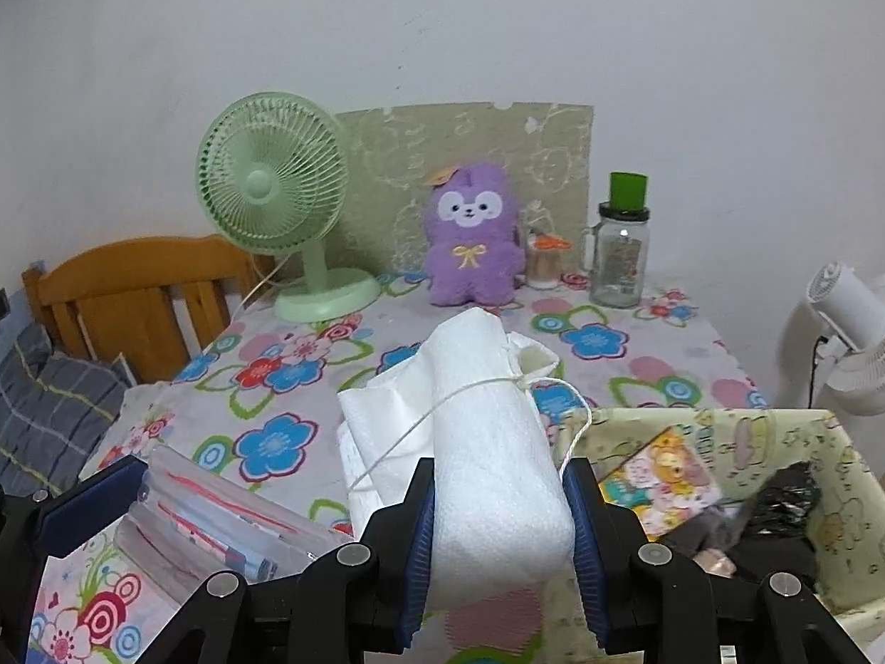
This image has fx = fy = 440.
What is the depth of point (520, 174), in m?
0.651
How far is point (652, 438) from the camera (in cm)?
23.8
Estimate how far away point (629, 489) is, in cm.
23.4
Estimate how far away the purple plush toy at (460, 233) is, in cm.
63.1
